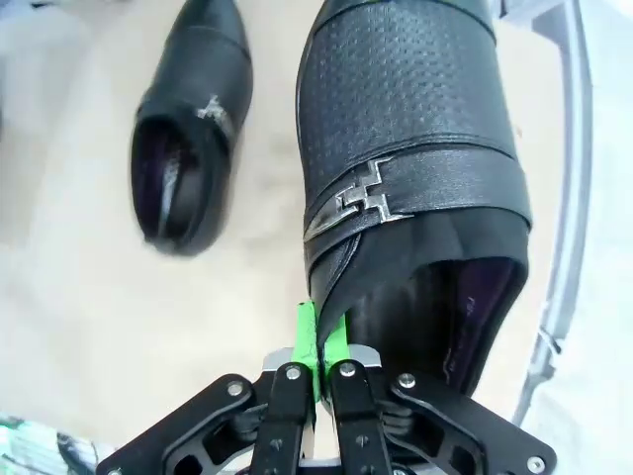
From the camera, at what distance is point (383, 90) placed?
112mm

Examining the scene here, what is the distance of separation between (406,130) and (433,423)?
0.287 feet

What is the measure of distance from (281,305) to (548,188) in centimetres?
34.1

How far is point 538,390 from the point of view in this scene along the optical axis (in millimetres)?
1355

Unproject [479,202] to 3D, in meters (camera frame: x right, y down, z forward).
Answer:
(0.048, -0.013, 0.098)

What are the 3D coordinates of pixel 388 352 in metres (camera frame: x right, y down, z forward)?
(0.032, 0.047, 0.154)

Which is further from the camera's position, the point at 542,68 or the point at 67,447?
the point at 67,447

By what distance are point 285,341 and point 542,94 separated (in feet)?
1.376

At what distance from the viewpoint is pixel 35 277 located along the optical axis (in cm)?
34.0

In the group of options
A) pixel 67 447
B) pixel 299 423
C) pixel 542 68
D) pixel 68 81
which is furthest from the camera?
pixel 67 447

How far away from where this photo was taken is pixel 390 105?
111 millimetres

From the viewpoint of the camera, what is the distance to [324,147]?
12.3 cm

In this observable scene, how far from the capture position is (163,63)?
261 mm

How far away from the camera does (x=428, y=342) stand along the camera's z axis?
0.149 metres

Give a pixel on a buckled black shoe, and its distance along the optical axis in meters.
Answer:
(415, 148), 0.106 meters

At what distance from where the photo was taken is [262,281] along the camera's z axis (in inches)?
14.19

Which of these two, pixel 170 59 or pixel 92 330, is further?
pixel 92 330
